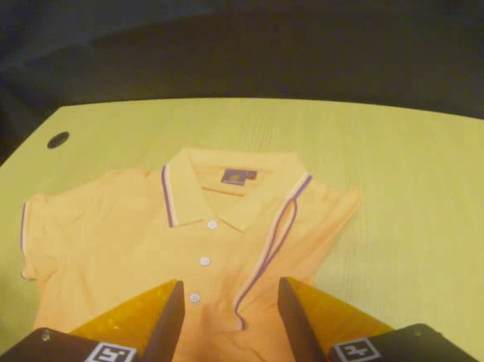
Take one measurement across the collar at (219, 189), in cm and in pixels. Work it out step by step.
Physical size ≈ 15.6 cm
Opposite edges: (164, 187), (294, 192)
Size in pixels = sqrt((294 - 164)^2 + (192 - 187)^2) = 130 px
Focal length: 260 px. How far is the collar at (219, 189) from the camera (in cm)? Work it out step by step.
Distance = focal length * physical size / size in pixels = 260 * 15.6 / 130 = 31.2 cm
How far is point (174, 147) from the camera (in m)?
0.398
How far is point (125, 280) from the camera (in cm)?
22.8
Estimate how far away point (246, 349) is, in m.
0.162
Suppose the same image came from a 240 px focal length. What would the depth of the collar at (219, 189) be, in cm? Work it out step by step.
Distance = focal length * physical size / size in pixels = 240 * 15.6 / 130 = 28.8 cm
